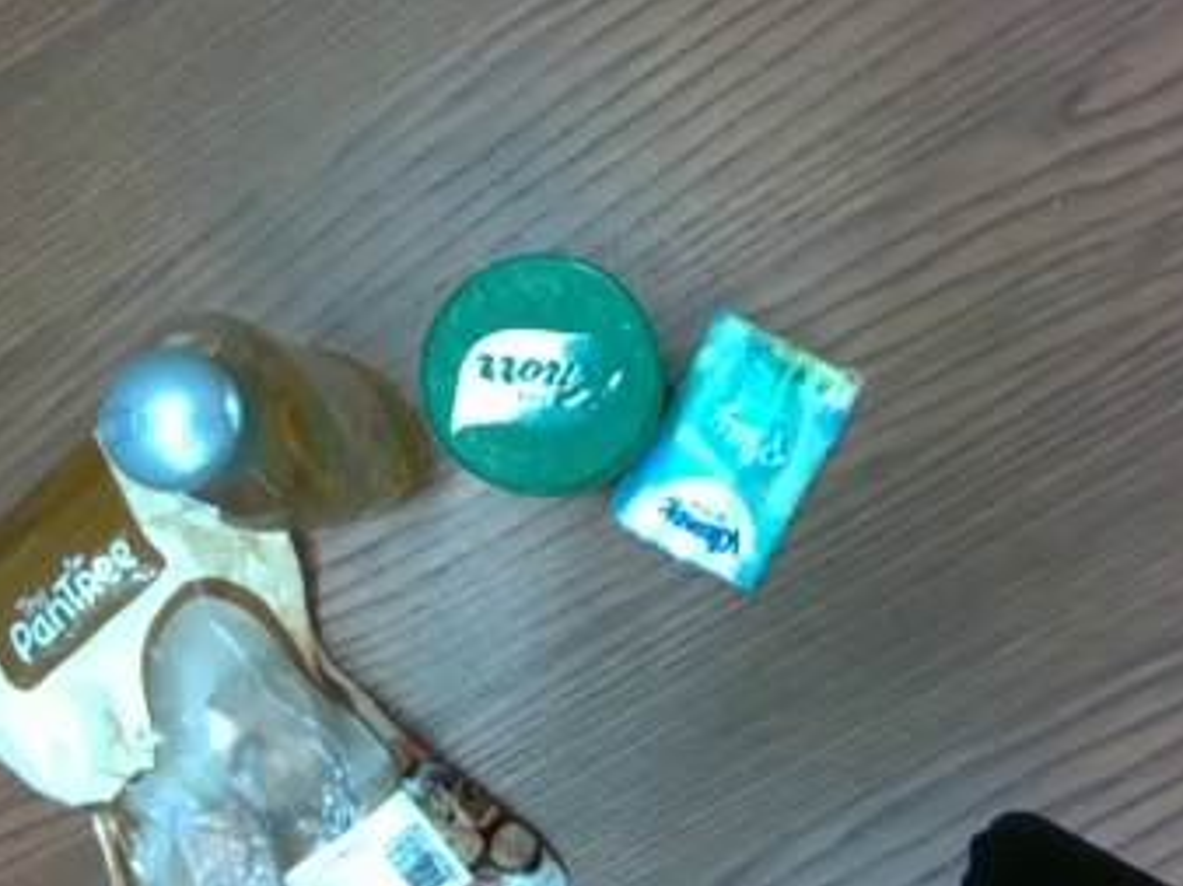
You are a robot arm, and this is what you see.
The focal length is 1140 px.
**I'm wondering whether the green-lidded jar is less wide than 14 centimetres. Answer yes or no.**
Yes.

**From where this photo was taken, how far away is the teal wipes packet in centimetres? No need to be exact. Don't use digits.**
Thirty-five centimetres.

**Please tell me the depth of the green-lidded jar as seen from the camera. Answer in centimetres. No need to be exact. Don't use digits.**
Thirty centimetres.

